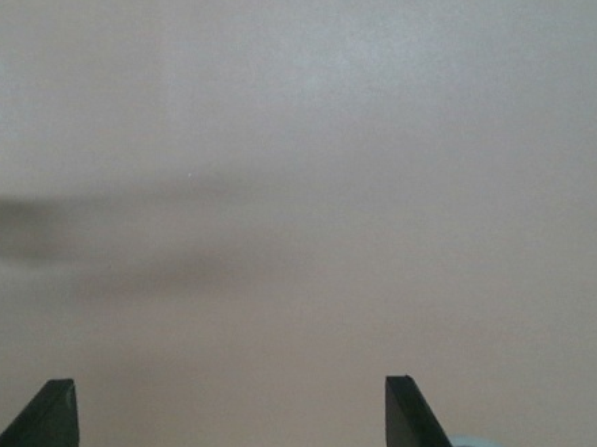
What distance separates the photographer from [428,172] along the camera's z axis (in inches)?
24.39

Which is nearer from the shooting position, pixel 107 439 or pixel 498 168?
pixel 498 168

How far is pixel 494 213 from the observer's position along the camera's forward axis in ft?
2.085

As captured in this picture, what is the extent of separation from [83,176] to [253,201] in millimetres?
201

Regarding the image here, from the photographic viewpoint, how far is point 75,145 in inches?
23.17

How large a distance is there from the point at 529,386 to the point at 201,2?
2.021 ft

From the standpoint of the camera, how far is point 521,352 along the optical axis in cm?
68.0

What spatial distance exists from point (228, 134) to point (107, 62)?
6.21 inches

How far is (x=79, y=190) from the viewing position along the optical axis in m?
0.601

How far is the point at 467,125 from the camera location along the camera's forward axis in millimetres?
609

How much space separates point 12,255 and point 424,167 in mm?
501

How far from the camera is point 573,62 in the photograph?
1.964ft

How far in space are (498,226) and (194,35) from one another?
1.371ft

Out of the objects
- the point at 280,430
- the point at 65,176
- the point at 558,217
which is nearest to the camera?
the point at 65,176

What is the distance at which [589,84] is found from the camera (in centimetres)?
60.5

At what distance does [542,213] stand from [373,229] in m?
0.200

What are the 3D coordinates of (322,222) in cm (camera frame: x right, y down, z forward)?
(2.7, -0.1, 62.6)

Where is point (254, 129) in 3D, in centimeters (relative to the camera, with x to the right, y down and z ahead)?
(-5.1, -10.8, 59.6)

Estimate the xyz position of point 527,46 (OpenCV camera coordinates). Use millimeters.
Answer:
(255, -199, 592)

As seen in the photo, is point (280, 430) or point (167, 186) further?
point (280, 430)

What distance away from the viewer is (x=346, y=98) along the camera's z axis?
59.4 centimetres

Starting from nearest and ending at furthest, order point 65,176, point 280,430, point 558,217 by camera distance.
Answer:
point 65,176
point 558,217
point 280,430

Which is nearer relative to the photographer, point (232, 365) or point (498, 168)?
point (498, 168)
